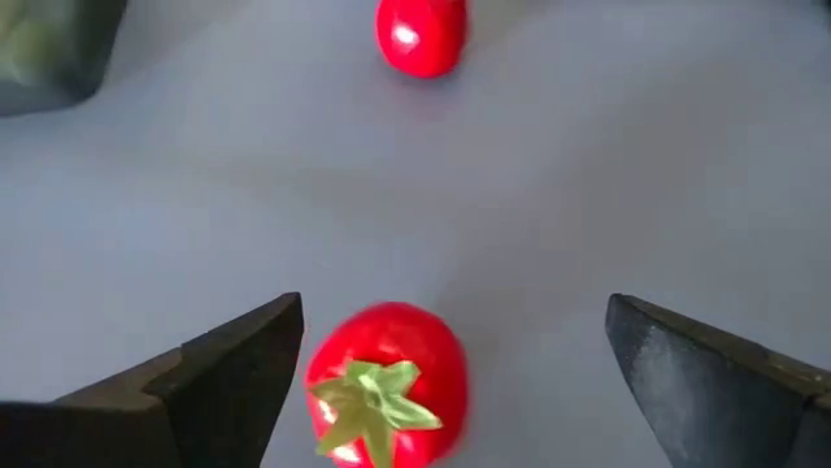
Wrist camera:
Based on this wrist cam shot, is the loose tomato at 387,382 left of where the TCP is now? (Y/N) Y
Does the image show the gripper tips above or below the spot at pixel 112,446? above
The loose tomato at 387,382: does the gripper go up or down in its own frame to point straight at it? down
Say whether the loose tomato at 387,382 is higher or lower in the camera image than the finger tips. lower
